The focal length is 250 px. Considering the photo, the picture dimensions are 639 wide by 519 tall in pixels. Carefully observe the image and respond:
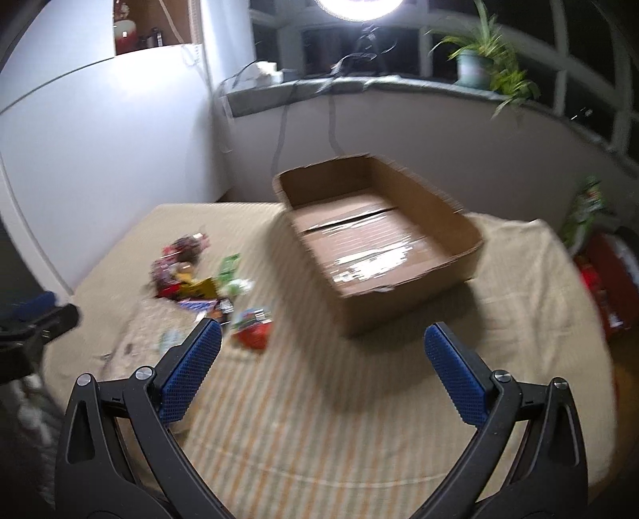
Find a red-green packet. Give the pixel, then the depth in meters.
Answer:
(254,327), 0.210 meters

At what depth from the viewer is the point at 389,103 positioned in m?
0.506

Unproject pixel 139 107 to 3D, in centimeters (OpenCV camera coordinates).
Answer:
(-41.7, -33.2, 37.1)

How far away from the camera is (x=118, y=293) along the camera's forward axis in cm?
27.1

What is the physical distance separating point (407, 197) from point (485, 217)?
0.443ft

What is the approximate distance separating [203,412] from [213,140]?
0.734m

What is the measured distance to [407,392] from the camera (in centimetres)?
16.4

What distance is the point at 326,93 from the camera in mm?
522

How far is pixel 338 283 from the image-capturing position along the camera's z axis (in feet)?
0.859

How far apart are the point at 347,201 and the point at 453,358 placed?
0.328 m

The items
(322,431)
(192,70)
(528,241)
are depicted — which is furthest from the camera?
(192,70)

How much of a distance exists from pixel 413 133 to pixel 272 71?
421 millimetres

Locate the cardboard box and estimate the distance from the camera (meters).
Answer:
[383, 244], 0.298 meters

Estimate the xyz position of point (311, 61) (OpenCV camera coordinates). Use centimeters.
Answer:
(-5.7, -107.0, 107.7)

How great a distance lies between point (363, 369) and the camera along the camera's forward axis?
0.612 feet

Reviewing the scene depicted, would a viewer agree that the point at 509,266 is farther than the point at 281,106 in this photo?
No

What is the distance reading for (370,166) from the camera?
390 mm

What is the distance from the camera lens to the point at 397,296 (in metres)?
0.183

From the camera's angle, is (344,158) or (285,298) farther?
(344,158)
